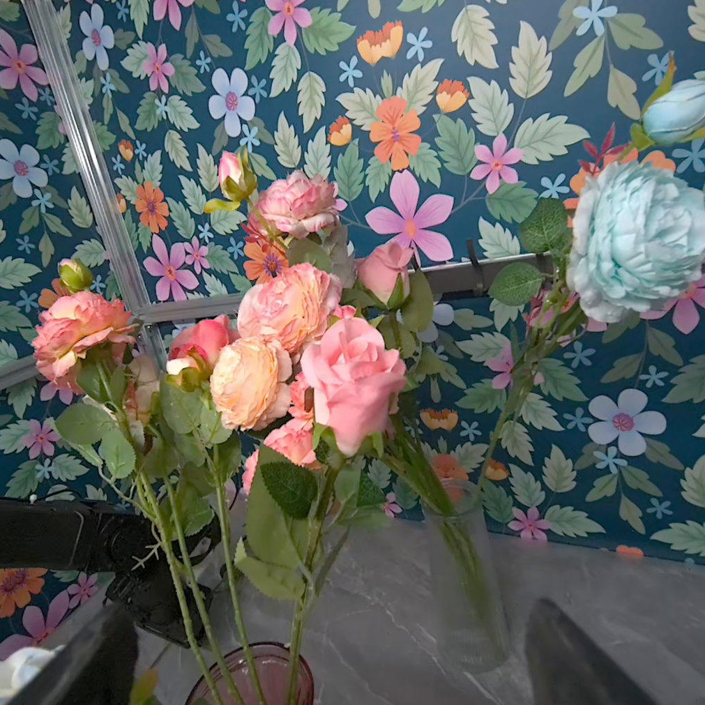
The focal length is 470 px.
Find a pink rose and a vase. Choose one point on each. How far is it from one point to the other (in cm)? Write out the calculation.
Pink rose: pixel (351, 368), depth ≈ 22.2 cm
Vase: pixel (463, 577), depth ≈ 52.6 cm
Gap in the image plane ≈ 26.9 cm
Depth gap = 52.6 - 22.2 = 30.4 cm
Straight-line distance = sqrt(gap in the image plane^2 + depth gap^2) = sqrt(26.9^2 + 30.4^2) = 40.6 cm
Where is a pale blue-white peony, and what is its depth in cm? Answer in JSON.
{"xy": [639, 220], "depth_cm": 23.1}
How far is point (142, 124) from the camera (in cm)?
82.7
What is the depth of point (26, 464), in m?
0.815
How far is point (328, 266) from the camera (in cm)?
38.3
